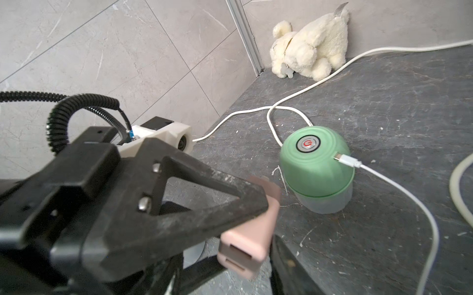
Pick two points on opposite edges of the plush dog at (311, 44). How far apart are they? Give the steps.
True size ≈ 14.1 cm
Opposite edges: (306, 25), (321, 79)
Size in the image = √((321 − 306)² + (79 − 25)²) = 56 px
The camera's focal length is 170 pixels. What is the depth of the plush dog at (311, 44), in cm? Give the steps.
Depth = focal length × true size / size in the image = 170 × 14.1 / 56 = 42.8 cm
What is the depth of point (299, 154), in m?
0.207
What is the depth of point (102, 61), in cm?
48.2
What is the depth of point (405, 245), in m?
0.192
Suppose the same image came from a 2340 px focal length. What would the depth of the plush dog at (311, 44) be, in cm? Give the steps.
Depth = focal length × true size / size in the image = 2340 × 14.1 / 56 = 589.2 cm
